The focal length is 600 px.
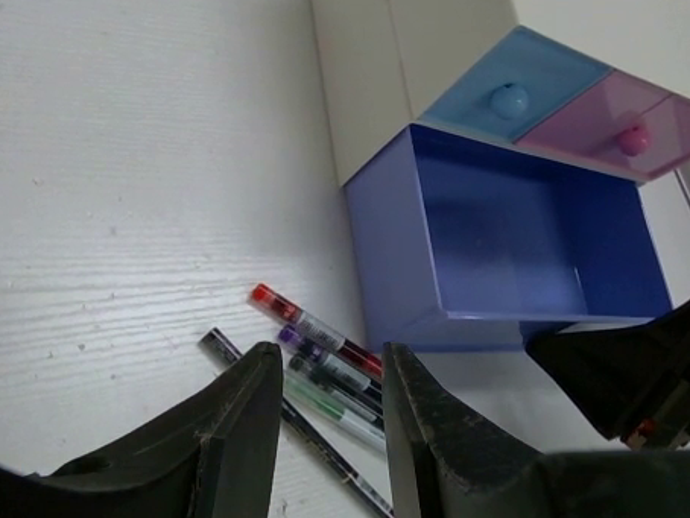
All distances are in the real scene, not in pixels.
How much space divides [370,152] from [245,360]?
0.252 meters

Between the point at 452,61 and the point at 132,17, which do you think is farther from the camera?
the point at 132,17

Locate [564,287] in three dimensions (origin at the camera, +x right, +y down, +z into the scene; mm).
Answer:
(176, 23, 472)

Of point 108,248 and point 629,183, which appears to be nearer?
point 108,248

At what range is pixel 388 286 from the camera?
1.123ft

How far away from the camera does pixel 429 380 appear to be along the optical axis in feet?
0.365

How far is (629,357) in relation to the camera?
321 millimetres

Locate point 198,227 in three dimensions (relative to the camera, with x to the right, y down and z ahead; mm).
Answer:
(-80, -17, 327)

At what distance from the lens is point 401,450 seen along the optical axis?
0.094 metres

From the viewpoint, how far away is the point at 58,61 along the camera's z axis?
0.322 m

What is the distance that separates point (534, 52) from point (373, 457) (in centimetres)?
22.6

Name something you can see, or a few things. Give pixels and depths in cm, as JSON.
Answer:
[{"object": "pens", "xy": [329, 359], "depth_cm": 32.9}]

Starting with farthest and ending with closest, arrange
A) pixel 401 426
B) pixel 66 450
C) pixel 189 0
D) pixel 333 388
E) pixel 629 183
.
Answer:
pixel 629 183, pixel 189 0, pixel 333 388, pixel 66 450, pixel 401 426

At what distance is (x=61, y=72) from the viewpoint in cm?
32.1

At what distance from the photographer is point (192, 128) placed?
0.350m

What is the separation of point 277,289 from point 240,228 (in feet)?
0.133

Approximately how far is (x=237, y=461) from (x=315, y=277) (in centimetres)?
26.1

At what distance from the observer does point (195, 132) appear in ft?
1.148
